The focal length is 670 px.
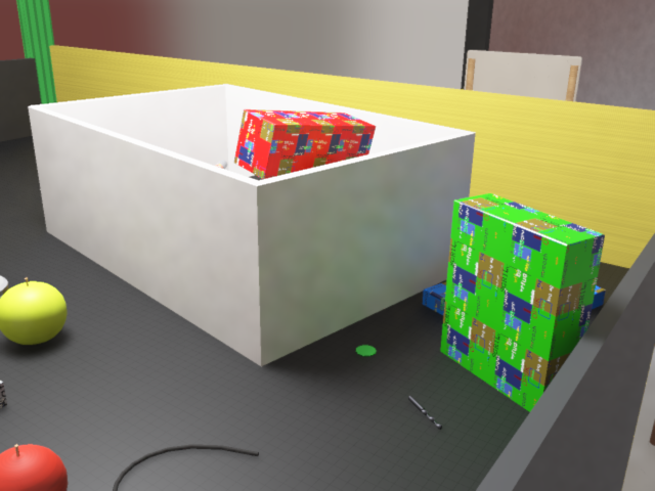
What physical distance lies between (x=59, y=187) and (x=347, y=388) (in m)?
0.625

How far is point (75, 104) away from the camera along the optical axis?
44.68 inches

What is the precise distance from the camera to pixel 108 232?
98.9 centimetres

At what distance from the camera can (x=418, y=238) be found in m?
0.929

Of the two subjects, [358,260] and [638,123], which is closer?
[358,260]

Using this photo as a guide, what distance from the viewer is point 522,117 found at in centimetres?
116.4

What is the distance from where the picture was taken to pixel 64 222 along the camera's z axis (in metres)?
1.103

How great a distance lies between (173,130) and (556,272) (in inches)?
33.99

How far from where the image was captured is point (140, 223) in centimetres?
90.7

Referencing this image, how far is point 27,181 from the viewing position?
4.779 ft

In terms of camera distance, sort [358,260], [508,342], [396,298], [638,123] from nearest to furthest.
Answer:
[508,342]
[358,260]
[396,298]
[638,123]

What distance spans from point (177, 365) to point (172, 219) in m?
0.186

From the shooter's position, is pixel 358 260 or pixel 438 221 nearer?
pixel 358 260

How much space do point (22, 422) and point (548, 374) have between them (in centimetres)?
53.5

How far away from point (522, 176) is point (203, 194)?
654mm

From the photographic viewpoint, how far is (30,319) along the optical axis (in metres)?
0.778

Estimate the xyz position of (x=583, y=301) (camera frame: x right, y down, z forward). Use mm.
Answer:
(256, 56, 665)

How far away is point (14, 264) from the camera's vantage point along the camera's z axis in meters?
1.040

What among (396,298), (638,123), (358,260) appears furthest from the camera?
(638,123)

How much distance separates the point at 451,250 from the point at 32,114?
739 mm

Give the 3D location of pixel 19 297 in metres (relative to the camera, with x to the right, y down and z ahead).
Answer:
(-0.362, 0.061, 0.783)

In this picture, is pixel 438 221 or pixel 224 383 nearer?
pixel 224 383

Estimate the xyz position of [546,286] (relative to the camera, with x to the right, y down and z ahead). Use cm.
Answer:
(21.4, 4.1, 65.1)
